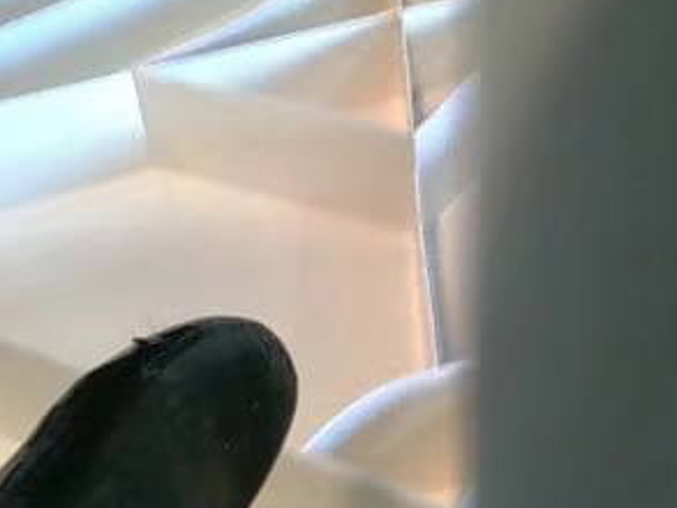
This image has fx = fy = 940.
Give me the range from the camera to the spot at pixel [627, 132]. I'd say 0.068 m.
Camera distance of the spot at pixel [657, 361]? It's about 0.065 m away.
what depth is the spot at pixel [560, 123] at The camera is 0.078 m from the spot at pixel [560, 123].
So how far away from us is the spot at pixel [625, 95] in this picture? Close to 0.069 m.
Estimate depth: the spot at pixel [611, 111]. 0.070 m from the camera.
